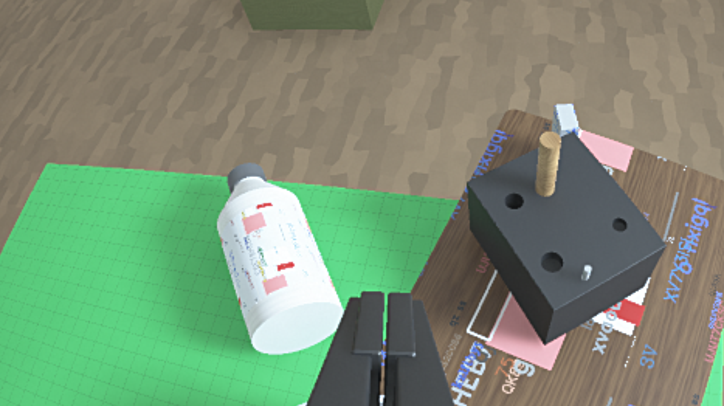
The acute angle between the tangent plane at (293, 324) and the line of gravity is 0°.
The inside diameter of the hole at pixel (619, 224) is 0.4 inches.
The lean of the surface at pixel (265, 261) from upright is 90°.
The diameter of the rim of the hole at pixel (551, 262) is 0.5 inches.
